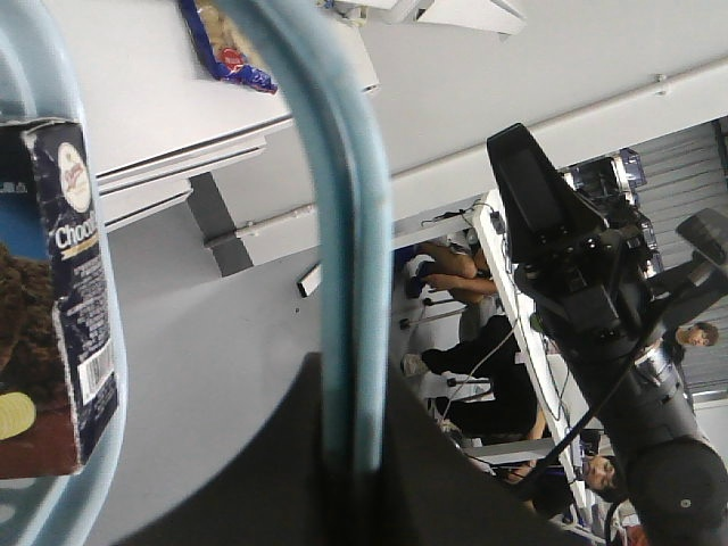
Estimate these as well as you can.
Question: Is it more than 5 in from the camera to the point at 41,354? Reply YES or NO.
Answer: YES

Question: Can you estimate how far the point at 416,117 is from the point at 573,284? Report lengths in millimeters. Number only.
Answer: 999

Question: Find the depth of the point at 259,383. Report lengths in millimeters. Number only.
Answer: 1624

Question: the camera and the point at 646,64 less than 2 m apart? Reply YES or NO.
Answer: YES

